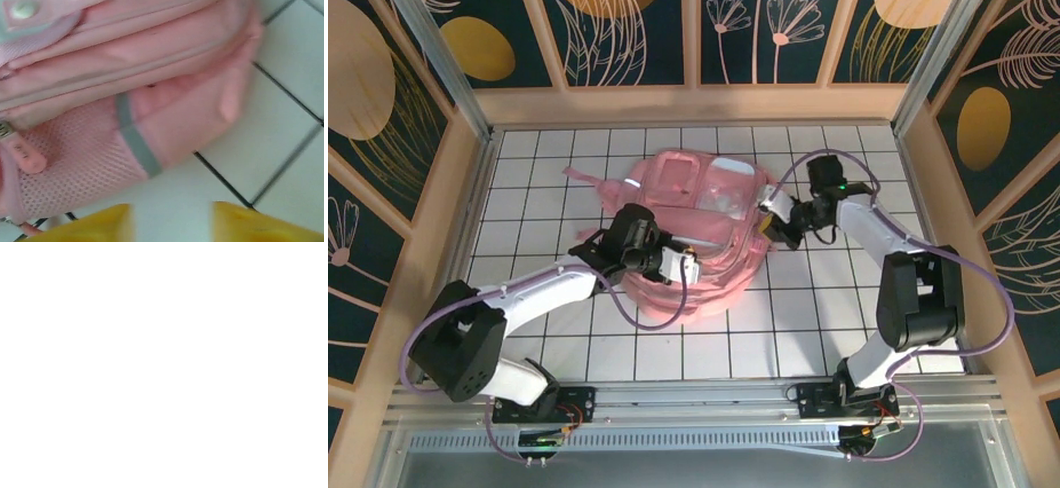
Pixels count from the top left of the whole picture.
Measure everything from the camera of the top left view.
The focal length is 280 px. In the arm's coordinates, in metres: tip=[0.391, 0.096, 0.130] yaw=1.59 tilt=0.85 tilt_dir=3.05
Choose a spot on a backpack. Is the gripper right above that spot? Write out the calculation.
Backpack: at (116, 28)
Going straight down, the gripper lands at: (150, 222)
Error right in the image ≈ -0.024 m
Error up in the image ≈ 0.103 m
Image right, in the arm's axes = (cos(yaw), sin(yaw)) = (cos(1.59), sin(1.59)) = (-0.019, 1.000)
Image up, in the arm's axes = (-sin(yaw), cos(yaw)) = (-1.000, -0.019)
Move = error right × image right + error up × image up = -0.024 × (-0.019, 1.000) + 0.103 × (-1.000, -0.019) = (-0.103, -0.026) m
New position = tip + move = (0.391, 0.096) + (-0.103, -0.026) = (0.288, 0.070) m
Distance to move = √((-0.103)² + (-0.026)²) = 0.106 m
Lined up (within 0.02 m)? 0.106 ≥ 0.02, so no
